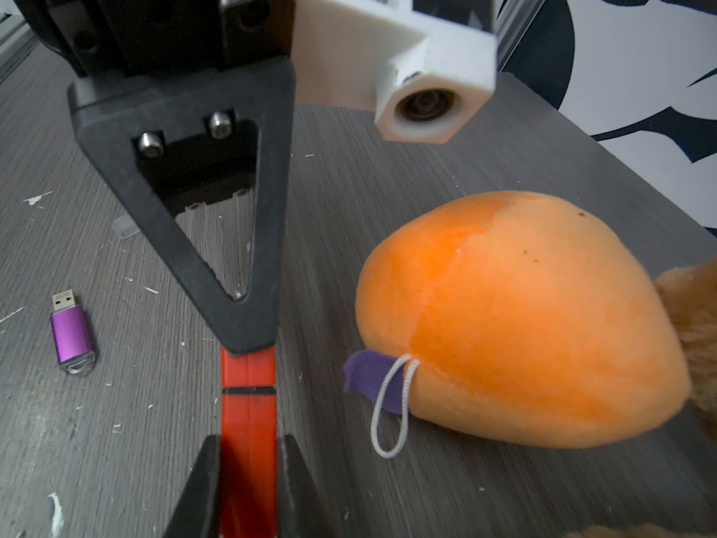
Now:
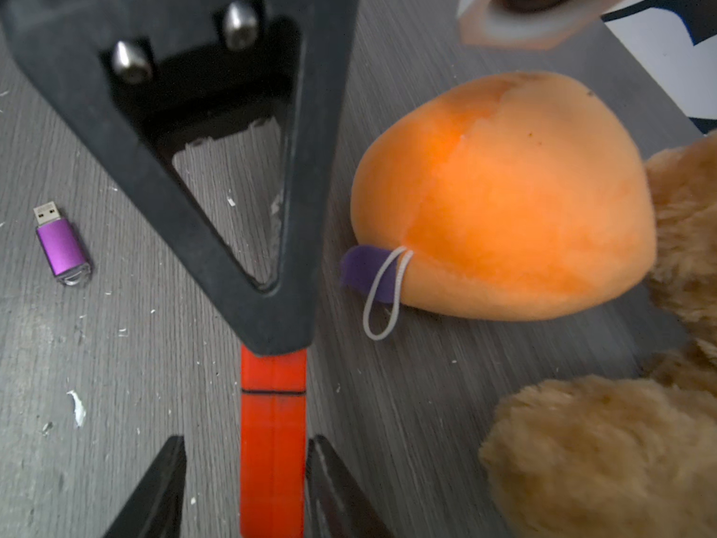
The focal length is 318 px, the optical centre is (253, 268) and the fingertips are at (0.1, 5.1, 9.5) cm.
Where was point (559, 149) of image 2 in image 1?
[558, 267]
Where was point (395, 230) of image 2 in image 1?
[399, 337]
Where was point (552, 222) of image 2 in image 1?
[562, 341]
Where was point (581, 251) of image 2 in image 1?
[600, 375]
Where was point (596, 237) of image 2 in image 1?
[614, 360]
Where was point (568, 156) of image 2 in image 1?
[568, 274]
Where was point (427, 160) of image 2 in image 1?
[425, 270]
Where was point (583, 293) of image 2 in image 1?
[612, 421]
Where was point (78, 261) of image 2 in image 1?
[85, 349]
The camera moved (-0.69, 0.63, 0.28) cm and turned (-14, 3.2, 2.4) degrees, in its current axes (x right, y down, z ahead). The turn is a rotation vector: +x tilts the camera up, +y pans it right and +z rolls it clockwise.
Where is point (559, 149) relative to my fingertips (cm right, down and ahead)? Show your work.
Same point in image 1: (558, 267)
Lens distortion: small, but non-square pixels can throw off triangulation
Depth by eye ≈ 11.4 cm
Right of the camera ≈ 11.1 cm
Down from the camera ≈ -4.0 cm
From the fingertips = (right, down, depth) - fingertips = (11.1, -4.0, 11.4) - (0.1, 5.1, 9.5) = (11.0, -9.1, 1.9) cm
Between the fingers? no
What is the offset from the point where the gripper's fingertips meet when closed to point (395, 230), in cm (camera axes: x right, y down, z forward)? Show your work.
Same point in image 1: (399, 337)
Lens distortion: small, but non-square pixels can throw off triangulation
Depth by eye ≈ 13.8 cm
Right of the camera = (x - centre x) * depth / focal length = (395 - 253) * 13.8 / 318 = 6.2 cm
Down from the camera = (y - centre y) * depth / focal length = (230 - 268) * 13.8 / 318 = -1.6 cm
From the fingertips = (right, down, depth) - fingertips = (6.2, -1.6, 13.8) - (0.1, 5.1, 9.5) = (6.1, -6.7, 4.3) cm
Between the fingers? no
